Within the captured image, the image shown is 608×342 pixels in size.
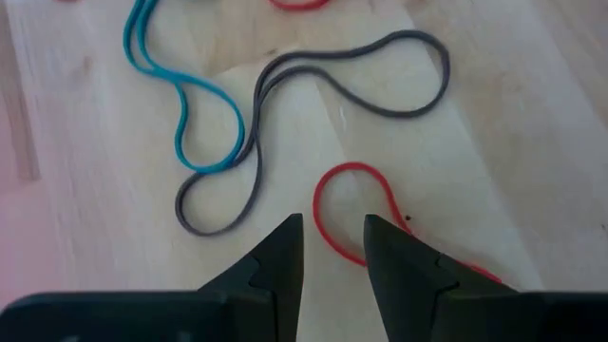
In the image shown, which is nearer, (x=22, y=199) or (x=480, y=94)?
(x=480, y=94)

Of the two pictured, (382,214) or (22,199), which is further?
(22,199)

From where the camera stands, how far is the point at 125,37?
0.14m

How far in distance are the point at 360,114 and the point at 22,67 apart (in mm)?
165

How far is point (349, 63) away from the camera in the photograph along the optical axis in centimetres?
12.6

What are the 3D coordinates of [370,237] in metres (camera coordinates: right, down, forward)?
(0.020, 0.020, 0.096)

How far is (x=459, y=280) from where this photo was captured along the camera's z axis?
6.2 centimetres

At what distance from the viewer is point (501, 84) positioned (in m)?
0.12

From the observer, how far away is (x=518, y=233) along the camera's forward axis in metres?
0.11

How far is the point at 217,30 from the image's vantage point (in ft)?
0.45

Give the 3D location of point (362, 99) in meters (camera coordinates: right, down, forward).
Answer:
(0.022, -0.030, 0.123)

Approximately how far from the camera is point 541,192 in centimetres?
10.9

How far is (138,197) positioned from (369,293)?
4.01 inches

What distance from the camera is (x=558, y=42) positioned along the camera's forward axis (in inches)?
4.56

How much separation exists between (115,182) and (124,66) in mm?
54

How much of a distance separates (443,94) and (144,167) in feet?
0.41

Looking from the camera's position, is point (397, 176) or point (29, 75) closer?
point (397, 176)
